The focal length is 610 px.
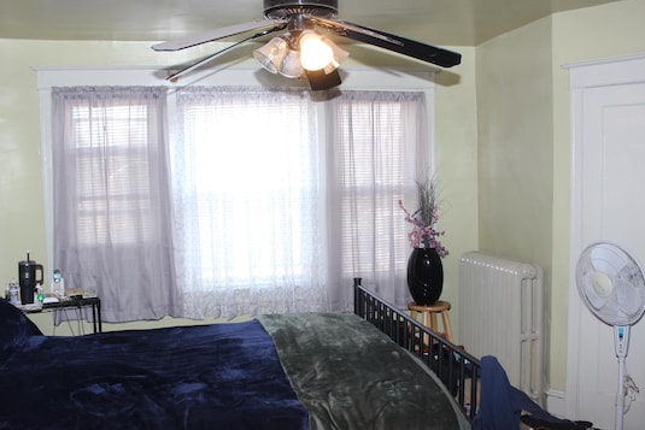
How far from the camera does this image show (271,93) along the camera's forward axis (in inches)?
171

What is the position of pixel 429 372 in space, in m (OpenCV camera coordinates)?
(0.45, 0.66, 2.57)

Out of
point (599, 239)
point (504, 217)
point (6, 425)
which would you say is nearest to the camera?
point (6, 425)

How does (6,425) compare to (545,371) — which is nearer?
(6,425)

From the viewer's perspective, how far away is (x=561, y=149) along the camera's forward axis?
3.72m

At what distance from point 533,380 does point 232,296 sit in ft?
6.84

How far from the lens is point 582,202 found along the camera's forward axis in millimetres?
3655

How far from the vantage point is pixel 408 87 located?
15.0 feet

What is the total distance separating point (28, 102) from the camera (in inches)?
161

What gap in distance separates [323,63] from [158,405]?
57.7 inches

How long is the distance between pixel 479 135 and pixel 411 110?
0.57 meters

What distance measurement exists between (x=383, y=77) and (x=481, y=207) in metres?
1.23

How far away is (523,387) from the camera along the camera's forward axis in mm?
3864

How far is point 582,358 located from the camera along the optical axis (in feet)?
12.1

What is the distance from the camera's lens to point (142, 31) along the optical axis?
3.93 meters

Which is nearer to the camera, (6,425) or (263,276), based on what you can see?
(6,425)

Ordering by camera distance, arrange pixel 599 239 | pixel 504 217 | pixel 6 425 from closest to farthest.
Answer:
pixel 6 425 < pixel 599 239 < pixel 504 217

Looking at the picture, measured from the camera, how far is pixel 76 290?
4.03 m

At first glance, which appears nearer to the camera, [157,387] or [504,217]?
[157,387]

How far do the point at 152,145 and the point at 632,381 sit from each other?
3.30 metres

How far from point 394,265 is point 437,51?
248cm

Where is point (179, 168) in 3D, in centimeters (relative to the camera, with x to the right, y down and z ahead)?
(-100, -33, 426)

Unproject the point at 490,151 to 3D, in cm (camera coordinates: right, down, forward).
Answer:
(123, -47, 452)
